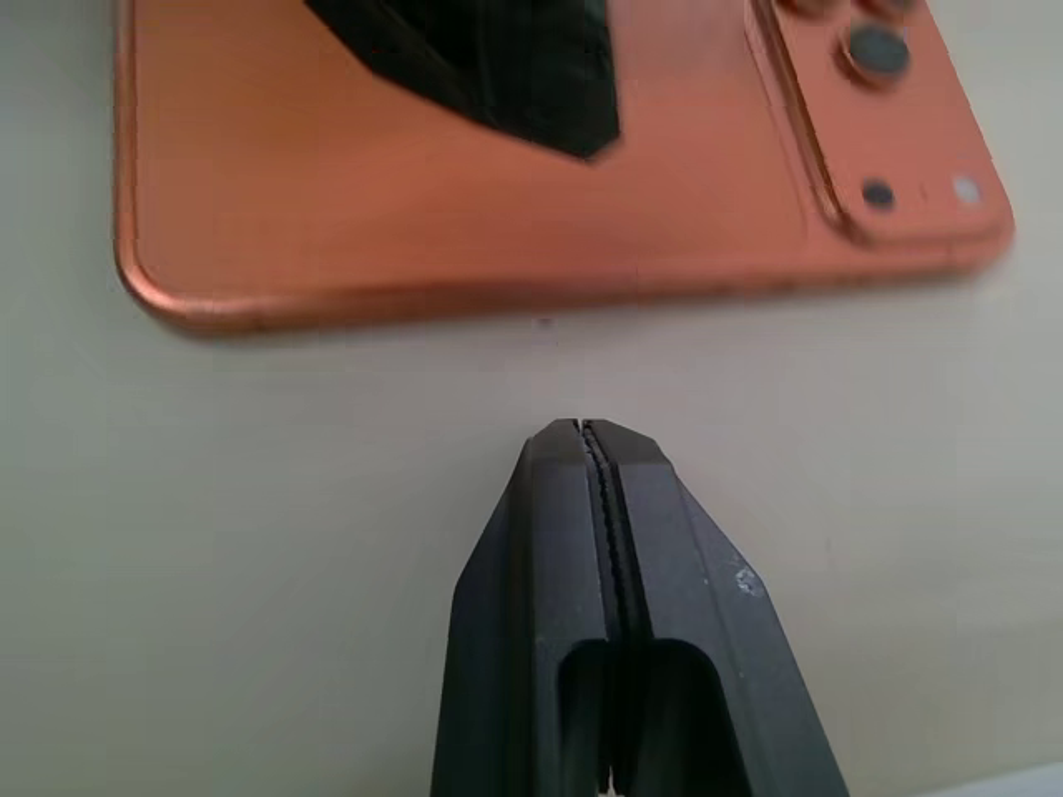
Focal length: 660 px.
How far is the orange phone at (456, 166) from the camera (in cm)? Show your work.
Actual size ≈ 16.3 cm
Edges: (117, 166), (992, 166)
Apparent size = 992 - 117 = 875 px
Depth = focal length × actual size / apparent size = 660 × 16.3 / 875 = 12.3 cm
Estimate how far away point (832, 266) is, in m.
0.122
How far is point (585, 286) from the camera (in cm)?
11.0
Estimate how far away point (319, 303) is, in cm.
10.2
